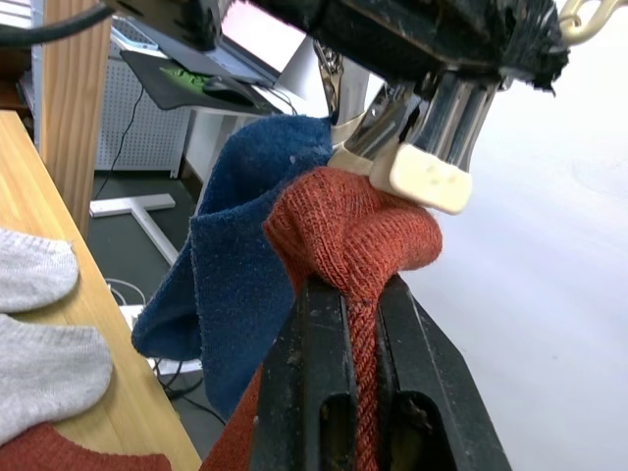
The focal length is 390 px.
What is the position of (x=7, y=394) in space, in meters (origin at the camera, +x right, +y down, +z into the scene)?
(-0.149, 0.079, 0.184)

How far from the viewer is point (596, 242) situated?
23.03 inches

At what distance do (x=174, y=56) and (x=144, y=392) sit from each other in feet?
2.73

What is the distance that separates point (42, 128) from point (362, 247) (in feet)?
1.21

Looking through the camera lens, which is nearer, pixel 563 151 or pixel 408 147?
pixel 408 147

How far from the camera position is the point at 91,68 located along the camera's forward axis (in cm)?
32.2

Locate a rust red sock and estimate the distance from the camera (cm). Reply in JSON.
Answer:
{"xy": [354, 230], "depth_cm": 7.8}

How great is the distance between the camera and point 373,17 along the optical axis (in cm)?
7.5

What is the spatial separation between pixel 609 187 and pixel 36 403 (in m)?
0.71

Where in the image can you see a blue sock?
[231,265]

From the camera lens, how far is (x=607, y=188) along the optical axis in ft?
1.87

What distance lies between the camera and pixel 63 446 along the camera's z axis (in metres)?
0.18

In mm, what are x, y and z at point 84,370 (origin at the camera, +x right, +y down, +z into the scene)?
(-125, 75, 207)

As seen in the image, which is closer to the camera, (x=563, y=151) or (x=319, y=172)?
(x=319, y=172)

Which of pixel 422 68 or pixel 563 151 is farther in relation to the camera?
pixel 563 151

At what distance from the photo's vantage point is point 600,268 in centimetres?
58.4

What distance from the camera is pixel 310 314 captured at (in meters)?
0.07

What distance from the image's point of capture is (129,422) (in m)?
0.20
